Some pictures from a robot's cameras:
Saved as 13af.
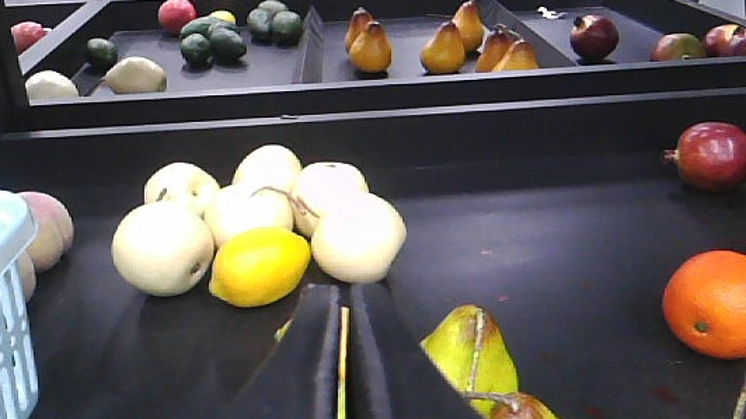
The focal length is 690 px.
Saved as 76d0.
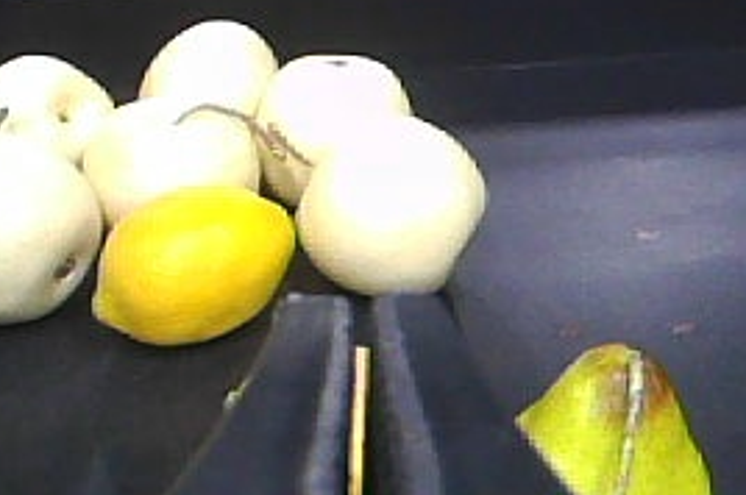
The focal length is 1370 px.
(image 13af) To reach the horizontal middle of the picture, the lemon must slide right.
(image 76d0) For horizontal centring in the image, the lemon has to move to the right.
